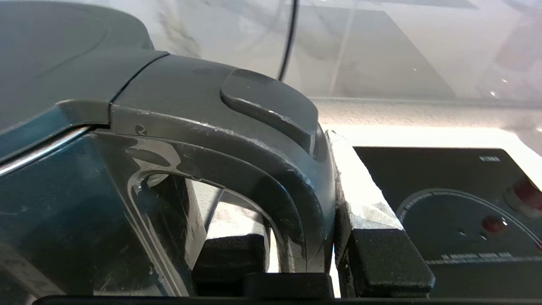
Prompt: How far is the spot at pixel (460, 262) from where the picture was taken?
[A] 23.5 inches
[B] 12.2 inches
Response: B

Prompt: Determine the distance from the spot at pixel (460, 262) to the spot at pixel (499, 159).
[A] 5.6 inches
[B] 8.7 inches
[C] 20.8 inches
[D] 13.5 inches
Response: B

Prompt: For this image, is the spot at pixel (353, 45) less than 11 inches away from the camera?
[A] Yes
[B] No
Response: B

Prompt: From this vantage point, how far off is the spot at pixel (536, 235)?
[A] 6.3 inches
[B] 13.5 inches
Response: B

Prompt: Distance of the spot at pixel (289, 73) from the lens?
[A] 15.7 inches
[B] 11.2 inches
Response: A

Prompt: How far into the scene is the spot at pixel (499, 159), counting from the camera?
[A] 17.0 inches
[B] 47.1 inches
[C] 28.3 inches
Response: A

Prompt: Estimate depth: the spot at pixel (535, 248).
[A] 6.1 inches
[B] 27.8 inches
[C] 59.4 inches
[D] 13.0 inches
Response: D

